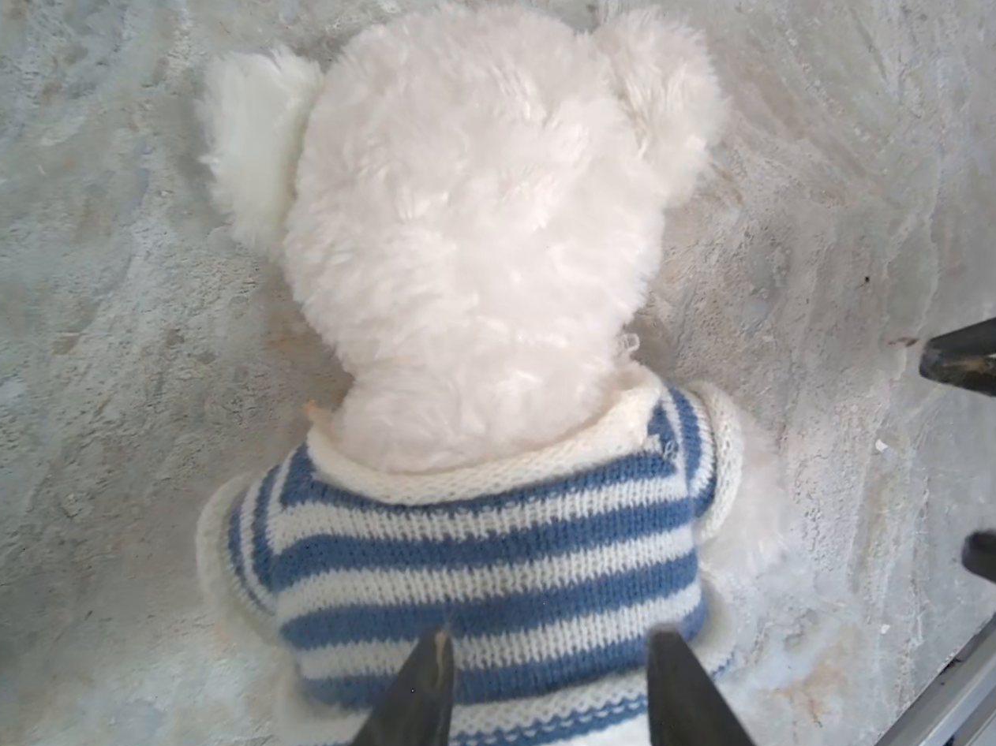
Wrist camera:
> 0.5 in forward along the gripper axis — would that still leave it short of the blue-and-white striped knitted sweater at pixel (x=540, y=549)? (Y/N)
Y
